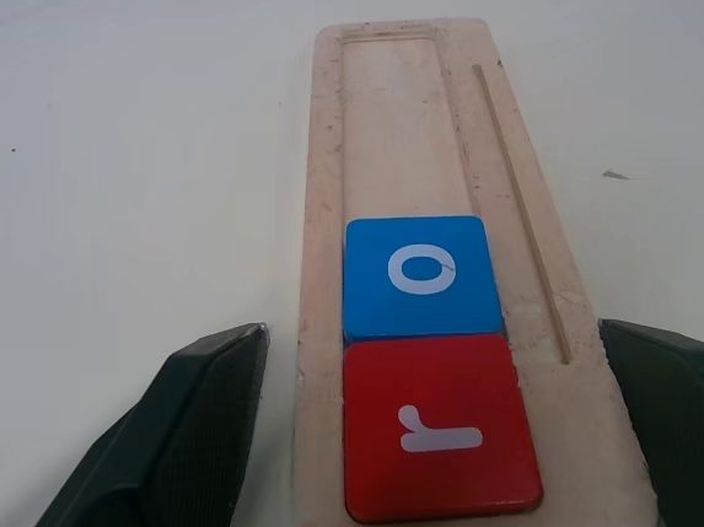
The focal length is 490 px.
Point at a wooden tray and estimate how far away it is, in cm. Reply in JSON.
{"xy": [419, 134], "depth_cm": 13.3}
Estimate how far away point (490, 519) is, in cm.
7.3
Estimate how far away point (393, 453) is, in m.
0.07
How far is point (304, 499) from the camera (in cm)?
7.5
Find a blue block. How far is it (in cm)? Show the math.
Pixel: (419, 275)
Opposite edges: (344, 281), (491, 271)
Apparent size = sqrt((491 - 344)^2 + (281 - 271)^2) = 147 px
Physical size: about 2.9 cm
Depth = focal length * physical size / apparent size = 490 * 2.9 / 147 = 9.7 cm
